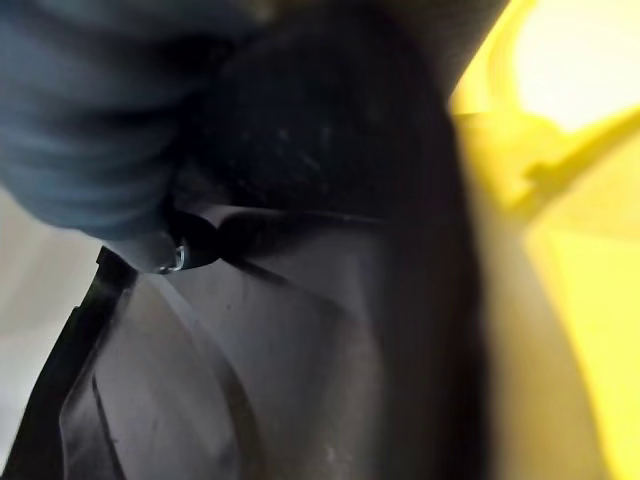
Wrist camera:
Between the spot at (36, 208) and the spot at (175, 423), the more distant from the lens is the spot at (175, 423).
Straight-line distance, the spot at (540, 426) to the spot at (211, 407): 101 mm.
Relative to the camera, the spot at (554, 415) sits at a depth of 77 mm.
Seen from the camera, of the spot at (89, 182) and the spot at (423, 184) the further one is the spot at (423, 184).
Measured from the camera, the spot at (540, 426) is 77 mm away.
